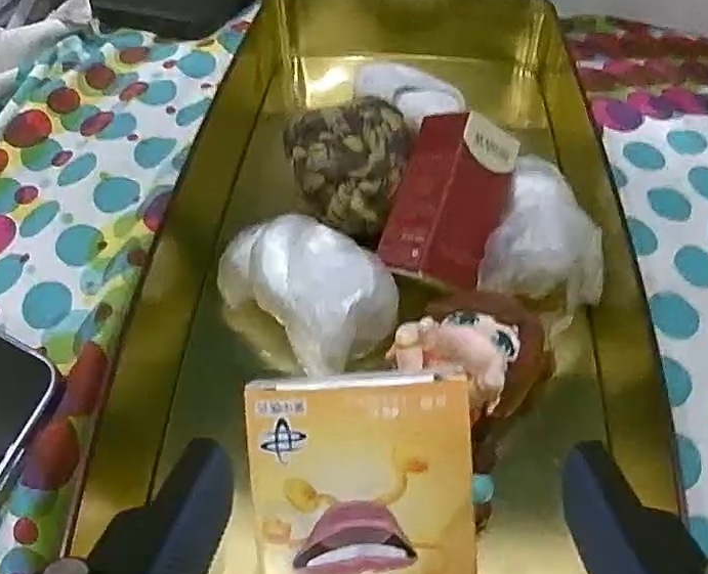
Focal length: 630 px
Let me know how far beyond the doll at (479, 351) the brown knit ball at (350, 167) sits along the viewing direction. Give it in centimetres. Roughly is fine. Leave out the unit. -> 5
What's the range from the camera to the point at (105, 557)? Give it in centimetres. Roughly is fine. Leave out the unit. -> 8
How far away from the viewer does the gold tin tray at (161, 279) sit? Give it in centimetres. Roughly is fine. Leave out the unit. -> 21
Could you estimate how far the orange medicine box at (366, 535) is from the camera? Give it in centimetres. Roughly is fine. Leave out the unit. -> 14
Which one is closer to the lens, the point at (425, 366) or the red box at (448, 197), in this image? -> point at (425, 366)
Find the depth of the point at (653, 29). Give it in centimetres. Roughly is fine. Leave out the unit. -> 40
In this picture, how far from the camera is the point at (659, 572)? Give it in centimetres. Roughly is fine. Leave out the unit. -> 7
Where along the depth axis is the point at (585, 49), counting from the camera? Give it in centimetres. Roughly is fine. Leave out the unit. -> 38
